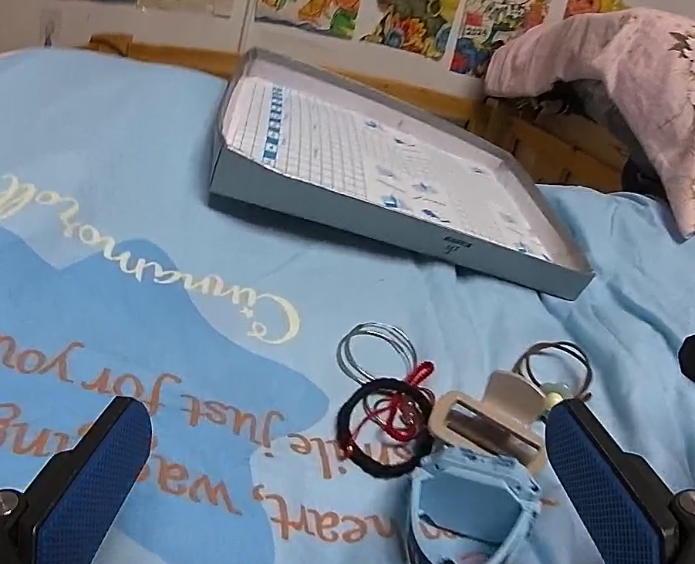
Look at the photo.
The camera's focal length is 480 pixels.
| camera-nearest of point (567,45) and the blue bedsheet at (64,130) | The blue bedsheet at (64,130). |
| point (215,281) depth value | 26.9 centimetres. |
| measured depth of point (372,116) | 52.0 centimetres. |
| point-to-point distance the blue bedsheet at (64,130)–point (98,172) | 5.6 centimetres. |
| distance between point (215,281) and point (372,116) | 33.2 centimetres. |
| point (295,84) observed depth | 48.8 centimetres. |
| point (418,415) camera range | 24.1 centimetres. |
| point (98,172) z distance from camera | 26.0 centimetres. |
